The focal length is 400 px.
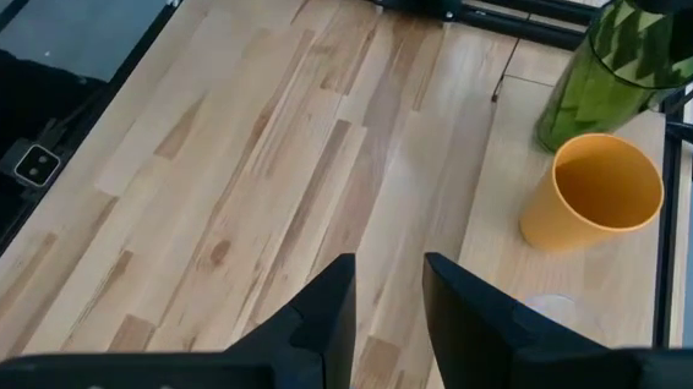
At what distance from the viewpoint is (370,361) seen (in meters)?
0.423

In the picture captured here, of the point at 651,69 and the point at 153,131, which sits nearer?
the point at 651,69

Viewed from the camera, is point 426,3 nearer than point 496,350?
No

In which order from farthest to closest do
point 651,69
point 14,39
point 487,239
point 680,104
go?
point 14,39 > point 680,104 > point 487,239 > point 651,69

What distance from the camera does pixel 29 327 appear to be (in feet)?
1.486

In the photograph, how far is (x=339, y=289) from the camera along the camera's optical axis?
0.080 meters

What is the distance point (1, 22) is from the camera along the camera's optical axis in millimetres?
1877

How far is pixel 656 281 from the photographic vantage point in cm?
41.8

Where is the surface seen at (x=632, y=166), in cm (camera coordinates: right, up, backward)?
(24.4, 2.4, -33.0)

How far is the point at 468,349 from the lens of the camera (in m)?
0.073

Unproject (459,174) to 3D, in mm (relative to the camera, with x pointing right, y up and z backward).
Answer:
(145, 26, -505)

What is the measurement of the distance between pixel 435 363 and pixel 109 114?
53.7cm

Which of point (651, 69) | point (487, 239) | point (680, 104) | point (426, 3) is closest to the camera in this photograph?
point (651, 69)

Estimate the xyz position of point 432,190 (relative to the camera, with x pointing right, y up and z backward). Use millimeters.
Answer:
(109, 5, -498)

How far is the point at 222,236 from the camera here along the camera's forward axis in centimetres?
48.6

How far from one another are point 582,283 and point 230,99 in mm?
495

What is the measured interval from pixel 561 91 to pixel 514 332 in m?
0.403

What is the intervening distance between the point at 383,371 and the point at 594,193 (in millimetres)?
279

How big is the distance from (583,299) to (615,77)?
0.216 meters

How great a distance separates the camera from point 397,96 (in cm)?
55.8

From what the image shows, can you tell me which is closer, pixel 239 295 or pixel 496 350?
pixel 496 350

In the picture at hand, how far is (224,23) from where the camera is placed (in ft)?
2.058

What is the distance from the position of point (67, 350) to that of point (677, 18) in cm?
65.8
